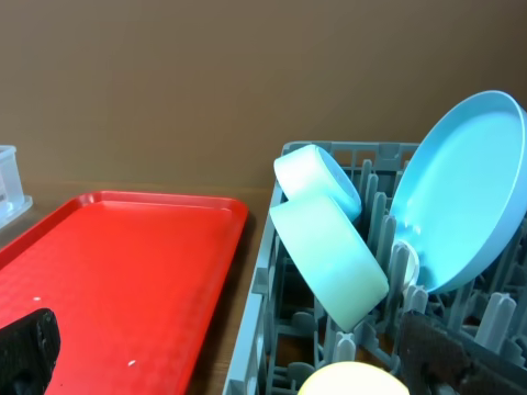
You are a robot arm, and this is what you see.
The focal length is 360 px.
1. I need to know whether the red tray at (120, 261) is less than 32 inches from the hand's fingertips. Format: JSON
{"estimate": true}
